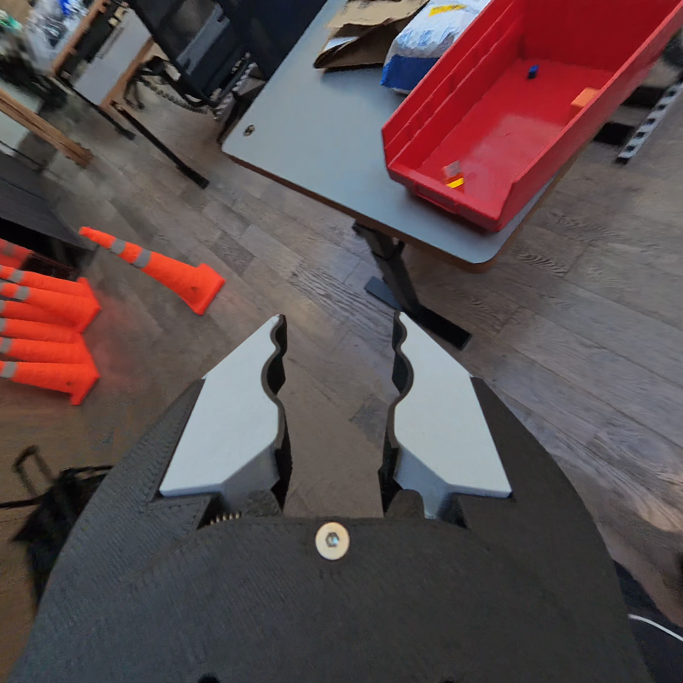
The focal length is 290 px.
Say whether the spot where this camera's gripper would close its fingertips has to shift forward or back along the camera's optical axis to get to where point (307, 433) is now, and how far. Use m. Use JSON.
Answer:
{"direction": "forward", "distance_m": 1.226}

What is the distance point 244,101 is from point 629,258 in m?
2.53

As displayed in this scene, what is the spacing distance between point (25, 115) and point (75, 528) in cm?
516.5

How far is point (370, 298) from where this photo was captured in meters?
1.44

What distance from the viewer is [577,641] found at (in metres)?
0.04

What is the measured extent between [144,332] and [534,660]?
8.535 feet

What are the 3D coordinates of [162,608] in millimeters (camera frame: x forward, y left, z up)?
(43, 27, -40)

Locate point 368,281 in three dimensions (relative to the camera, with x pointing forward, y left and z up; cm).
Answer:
(146.8, -13.9, 30.7)

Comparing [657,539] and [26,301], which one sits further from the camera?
[26,301]

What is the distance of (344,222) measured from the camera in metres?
1.65

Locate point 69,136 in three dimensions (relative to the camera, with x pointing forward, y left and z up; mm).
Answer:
(4348, 4127, 3112)

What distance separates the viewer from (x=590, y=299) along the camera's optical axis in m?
1.07

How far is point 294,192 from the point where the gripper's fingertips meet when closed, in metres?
2.02

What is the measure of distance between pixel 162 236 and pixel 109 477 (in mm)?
2933

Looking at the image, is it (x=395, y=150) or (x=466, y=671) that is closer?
(x=466, y=671)

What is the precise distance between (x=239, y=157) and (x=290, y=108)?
6.58 inches

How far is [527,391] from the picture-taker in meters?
1.07

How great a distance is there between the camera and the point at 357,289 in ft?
4.88

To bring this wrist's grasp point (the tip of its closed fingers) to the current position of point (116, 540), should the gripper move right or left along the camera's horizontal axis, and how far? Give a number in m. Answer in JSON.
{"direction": "left", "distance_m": 0.042}

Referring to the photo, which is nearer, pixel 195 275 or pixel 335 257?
pixel 335 257

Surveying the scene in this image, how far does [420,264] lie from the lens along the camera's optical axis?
54.64 inches

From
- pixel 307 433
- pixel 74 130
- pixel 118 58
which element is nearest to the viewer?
pixel 307 433

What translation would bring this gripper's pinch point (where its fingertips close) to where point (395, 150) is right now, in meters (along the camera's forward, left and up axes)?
(0.286, -0.083, 0.279)

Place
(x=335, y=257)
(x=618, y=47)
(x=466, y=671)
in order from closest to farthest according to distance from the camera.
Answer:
(x=466, y=671), (x=618, y=47), (x=335, y=257)

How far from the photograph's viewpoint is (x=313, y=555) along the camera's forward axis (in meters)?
0.05

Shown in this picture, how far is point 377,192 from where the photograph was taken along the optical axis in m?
0.51

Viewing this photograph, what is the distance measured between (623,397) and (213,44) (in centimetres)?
273.3
